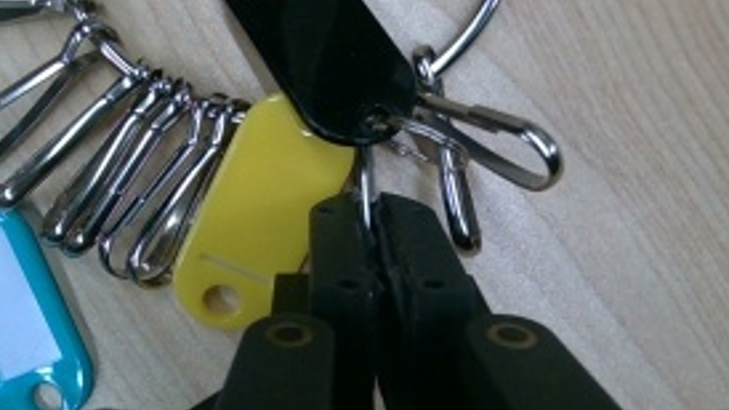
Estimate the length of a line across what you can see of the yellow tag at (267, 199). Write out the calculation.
Actual span ≈ 4.0 cm
Endpoints: (201, 320), (305, 131)
Span in pixels = √((305 − 201)² + (320 − 131)²) = 216 px
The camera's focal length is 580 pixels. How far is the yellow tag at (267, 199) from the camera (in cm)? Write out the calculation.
Distance = focal length × actual span / span in pixels = 580 × 4.0 / 216 = 10.7 cm
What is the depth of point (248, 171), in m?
0.105
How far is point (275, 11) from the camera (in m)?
0.104
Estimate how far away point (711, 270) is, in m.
0.114
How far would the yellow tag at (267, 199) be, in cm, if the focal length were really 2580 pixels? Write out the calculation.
Distance = focal length × actual span / span in pixels = 2580 × 4.0 / 216 = 47.8 cm
